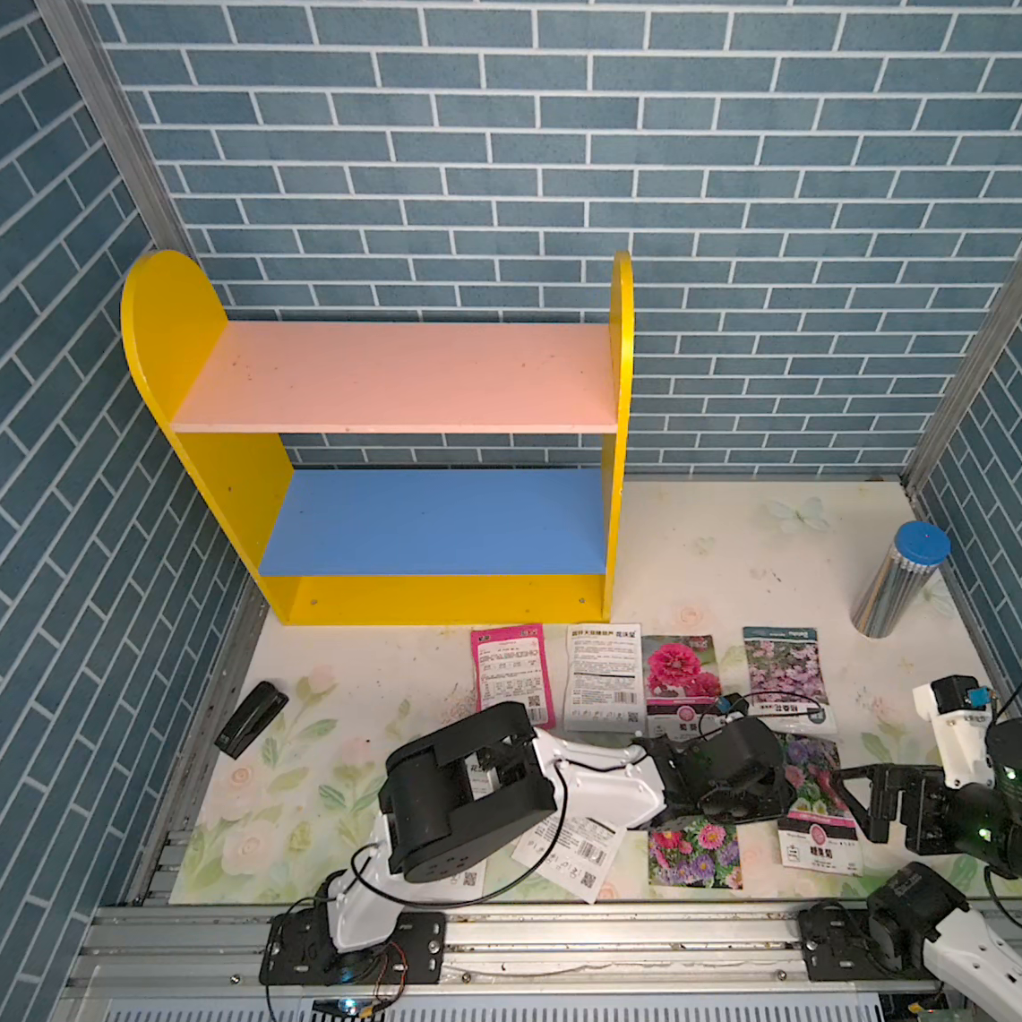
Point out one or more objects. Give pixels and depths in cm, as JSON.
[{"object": "steel bottle blue cap", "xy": [904, 570], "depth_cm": 90.1}]
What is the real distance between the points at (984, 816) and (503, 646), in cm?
64.8
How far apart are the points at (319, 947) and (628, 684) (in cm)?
49.6
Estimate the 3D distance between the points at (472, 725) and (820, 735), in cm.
59.5
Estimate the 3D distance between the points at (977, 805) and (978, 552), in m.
0.689
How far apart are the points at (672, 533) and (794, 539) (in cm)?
21.4
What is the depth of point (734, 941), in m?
0.768
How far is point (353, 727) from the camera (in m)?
0.928
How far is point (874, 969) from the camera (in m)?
0.736
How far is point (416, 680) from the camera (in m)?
0.977
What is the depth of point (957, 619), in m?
1.051
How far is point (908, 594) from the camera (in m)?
0.935
